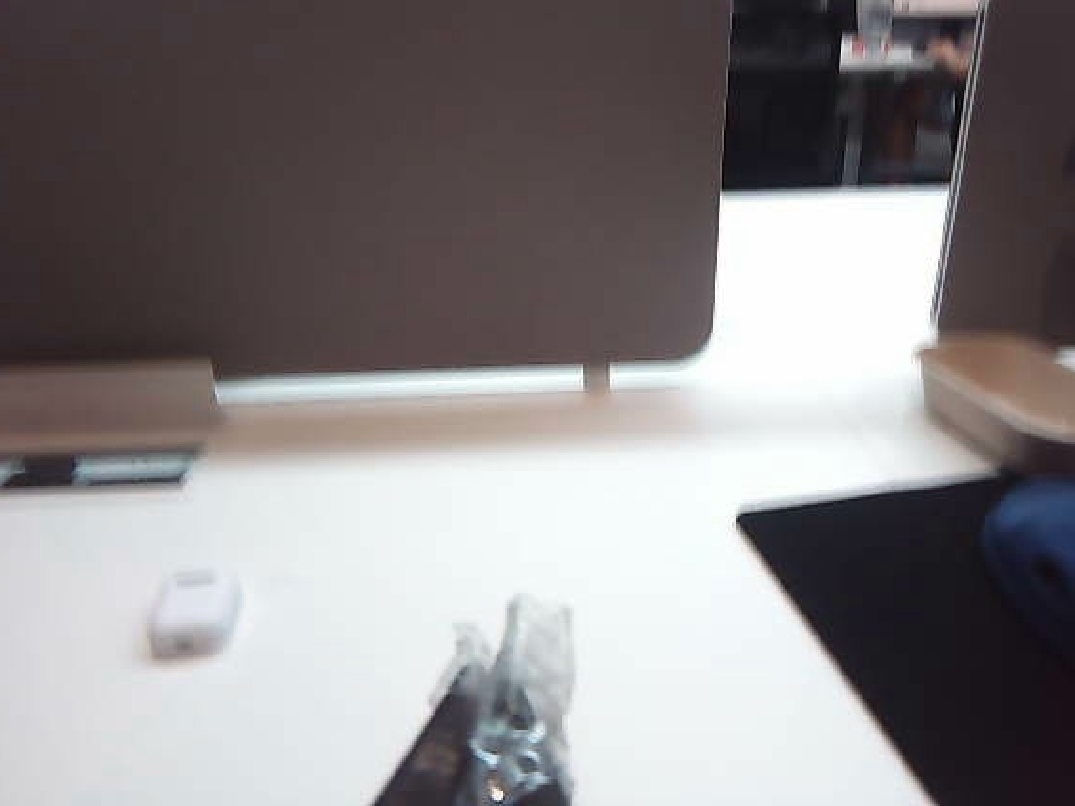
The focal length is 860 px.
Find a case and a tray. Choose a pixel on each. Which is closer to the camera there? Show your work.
Case: pixel (195, 608), depth ≈ 48.4 cm
Tray: pixel (1035, 399), depth ≈ 72.3 cm
Comparison: 48.4 < 72.3
Closer to the camera: case
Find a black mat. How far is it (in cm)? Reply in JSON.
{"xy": [902, 597], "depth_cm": 51.2}
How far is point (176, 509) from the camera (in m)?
0.614
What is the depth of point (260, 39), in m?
0.639
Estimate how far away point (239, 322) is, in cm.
72.5
